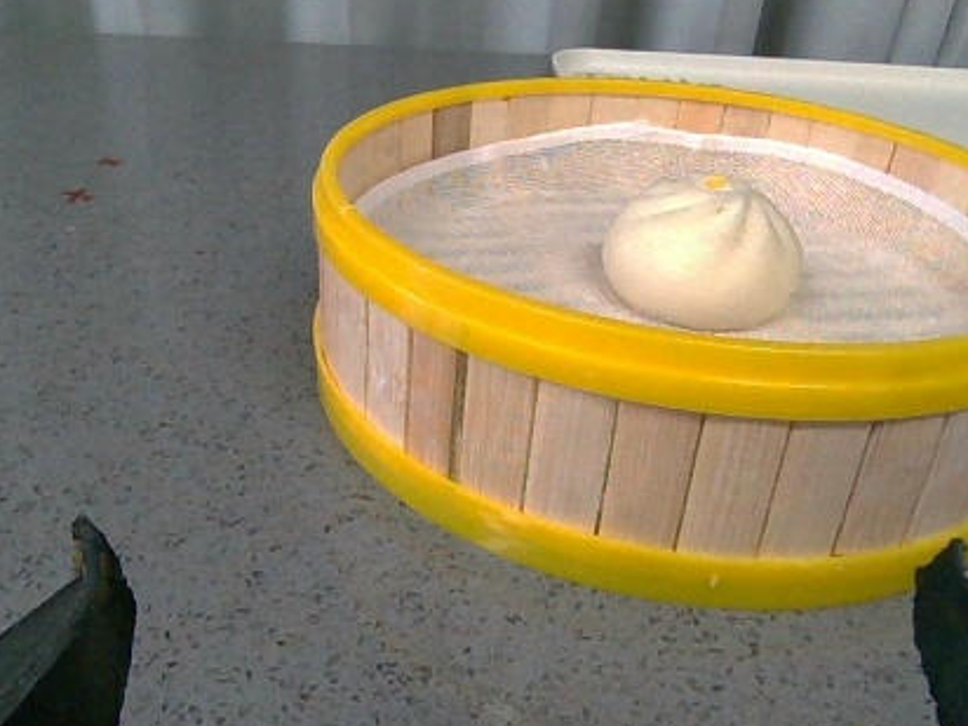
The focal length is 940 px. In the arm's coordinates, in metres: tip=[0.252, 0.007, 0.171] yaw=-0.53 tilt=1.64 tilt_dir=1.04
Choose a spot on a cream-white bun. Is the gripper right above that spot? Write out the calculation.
Cream-white bun: at (703, 252)
Where the gripper would land: below the image
Offset right in the image ≈ 0.070 m
Offset up in the image ≈ 0.174 m
Image right, in the arm's axes = (cos(yaw), sin(yaw)) = (cos(-0.53), sin(-0.53)) = (0.863, -0.506)
Image up, in the arm's axes = (-sin(yaw), cos(yaw)) = (0.506, 0.863)
Move = offset right * image right + offset up * image up = 0.070 * (0.863, -0.506) + 0.174 * (0.506, 0.863) = (0.148, 0.115) m
Goal = tip + move = (0.252, 0.007) + (0.148, 0.115) = (0.400, 0.122) m
Length of the move = sqrt(0.148^2 + 0.115^2) = 0.187 m
Lined up (within 0.02 m)? 0.187 >= 0.02, so no
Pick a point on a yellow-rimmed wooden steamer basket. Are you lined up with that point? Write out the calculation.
Yellow-rimmed wooden steamer basket: at (691, 456)
Where the gripper would land: below the image
Offset right in the image ≈ 0.044 m
Offset up in the image ≈ 0.081 m
Image right, in the arm's axes = (cos(yaw), sin(yaw)) = (cos(-0.53), sin(-0.53)) = (0.863, -0.506)
Image up, in the arm's axes = (-sin(yaw), cos(yaw)) = (0.506, 0.863)
Move = offset right * image right + offset up * image up = 0.044 * (0.863, -0.506) + 0.081 * (0.506, 0.863) = (0.079, 0.048) m
Goal = tip + move = (0.252, 0.007) + (0.079, 0.048) = (0.331, 0.055) m
Length of the move = sqrt(0.079^2 + 0.048^2) = 0.092 m
Lined up (within 0.02 m)? 0.092 >= 0.02, so no
